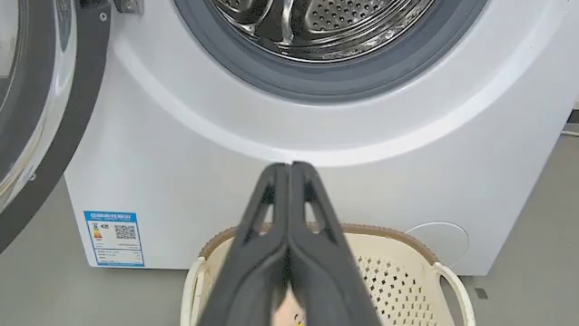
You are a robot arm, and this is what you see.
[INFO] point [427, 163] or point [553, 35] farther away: point [427, 163]
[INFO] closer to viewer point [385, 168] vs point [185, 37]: point [185, 37]
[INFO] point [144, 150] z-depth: 52.4 cm
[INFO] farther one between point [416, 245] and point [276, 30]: point [276, 30]
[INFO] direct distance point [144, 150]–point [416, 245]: 35.4 cm
